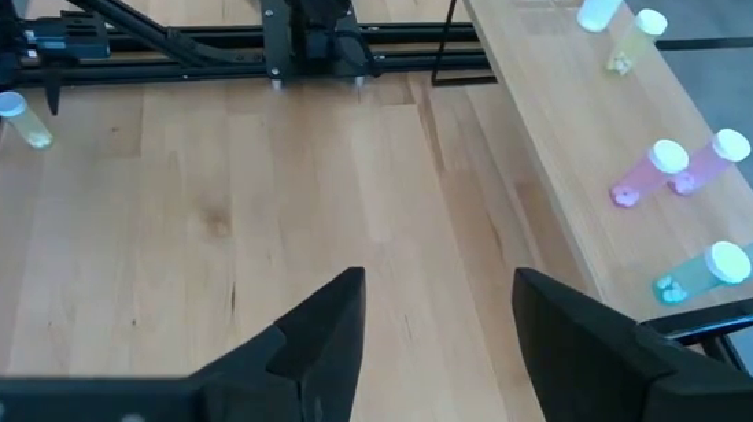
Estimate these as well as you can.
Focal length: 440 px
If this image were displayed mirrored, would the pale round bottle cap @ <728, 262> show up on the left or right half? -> Left
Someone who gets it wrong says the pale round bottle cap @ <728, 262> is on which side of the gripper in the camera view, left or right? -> Left
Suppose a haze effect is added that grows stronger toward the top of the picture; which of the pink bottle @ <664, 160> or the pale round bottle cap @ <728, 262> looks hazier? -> The pink bottle
